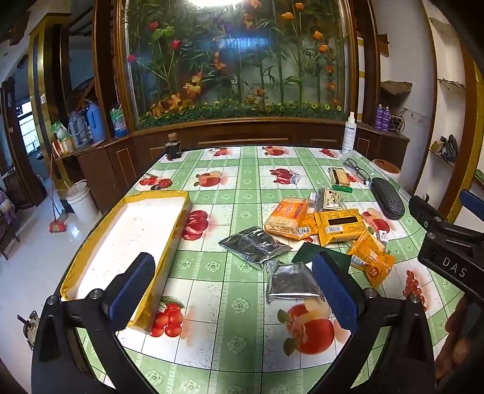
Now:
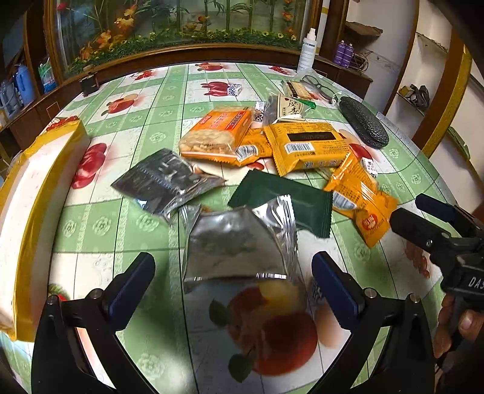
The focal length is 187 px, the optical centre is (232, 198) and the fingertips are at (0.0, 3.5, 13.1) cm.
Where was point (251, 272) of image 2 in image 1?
[302, 293]
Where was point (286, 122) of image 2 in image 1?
[328, 210]
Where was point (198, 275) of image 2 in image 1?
[277, 293]
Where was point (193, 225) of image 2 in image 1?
[275, 270]
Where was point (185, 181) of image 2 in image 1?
[270, 247]
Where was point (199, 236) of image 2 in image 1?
[278, 275]
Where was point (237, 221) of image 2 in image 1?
[297, 269]
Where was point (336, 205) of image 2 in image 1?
[353, 263]
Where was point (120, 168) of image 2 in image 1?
[222, 232]
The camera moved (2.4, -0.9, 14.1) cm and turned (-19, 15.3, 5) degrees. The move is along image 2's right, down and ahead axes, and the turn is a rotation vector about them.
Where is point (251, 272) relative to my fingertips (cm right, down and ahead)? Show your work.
Match in image 1: (302, 293)
Lens distortion: too large to triangulate
Estimated depth ≈ 11.5 cm
Right of the camera ≈ 1.2 cm
Down from the camera ≈ 4.8 cm
From the fingertips = (right, down, depth) − fingertips = (1.2, 4.8, 11.5) − (0.0, 3.5, 13.1) = (1.2, 1.3, -1.6) cm
Between the fingers? yes
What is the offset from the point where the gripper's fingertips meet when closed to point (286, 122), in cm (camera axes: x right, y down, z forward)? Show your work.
Match in image 1: (328, 210)
Lens distortion: too large to triangulate
Estimated depth ≈ 20.9 cm
Right of the camera ≈ 6.6 cm
Down from the camera ≈ -9.3 cm
From the fingertips = (right, down, depth) − fingertips = (6.6, -9.3, 20.9) − (0.0, 3.5, 13.1) = (6.6, -12.8, 7.8) cm
Between the fingers? no
